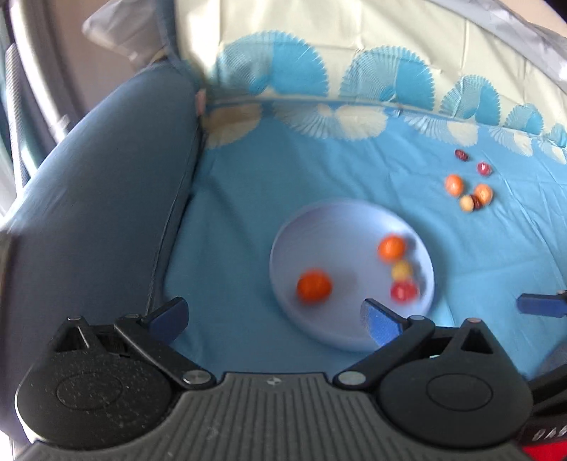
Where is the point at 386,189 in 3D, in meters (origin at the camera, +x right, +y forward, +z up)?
(0.180, 0.402, 0.077)

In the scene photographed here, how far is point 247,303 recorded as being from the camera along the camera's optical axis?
28.1 cm

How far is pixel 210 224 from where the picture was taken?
360mm

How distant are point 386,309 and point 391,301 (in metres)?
0.18

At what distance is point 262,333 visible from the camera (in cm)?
25.8

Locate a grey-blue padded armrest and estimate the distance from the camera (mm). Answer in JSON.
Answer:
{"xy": [106, 184], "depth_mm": 226}

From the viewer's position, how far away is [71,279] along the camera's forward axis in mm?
157

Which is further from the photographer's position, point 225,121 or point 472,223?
point 225,121

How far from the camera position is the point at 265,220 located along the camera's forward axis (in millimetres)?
362

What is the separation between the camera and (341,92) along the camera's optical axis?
52.7cm

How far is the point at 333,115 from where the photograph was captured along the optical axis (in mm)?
550

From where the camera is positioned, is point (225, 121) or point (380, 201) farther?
point (225, 121)

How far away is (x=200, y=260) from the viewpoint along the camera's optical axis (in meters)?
0.32

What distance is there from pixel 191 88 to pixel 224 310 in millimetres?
448

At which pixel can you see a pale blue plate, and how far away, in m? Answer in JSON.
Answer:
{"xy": [319, 227], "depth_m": 0.337}

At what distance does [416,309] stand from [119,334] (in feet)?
0.92

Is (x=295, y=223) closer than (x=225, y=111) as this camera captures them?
Yes

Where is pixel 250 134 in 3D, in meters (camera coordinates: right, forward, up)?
(-0.053, 0.515, 0.210)

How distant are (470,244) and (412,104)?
0.41 metres
